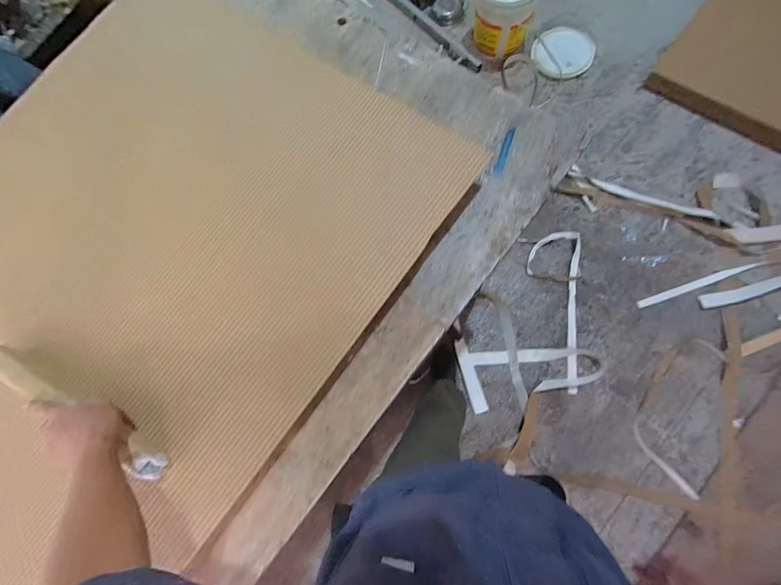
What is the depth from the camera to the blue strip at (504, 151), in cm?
63.1
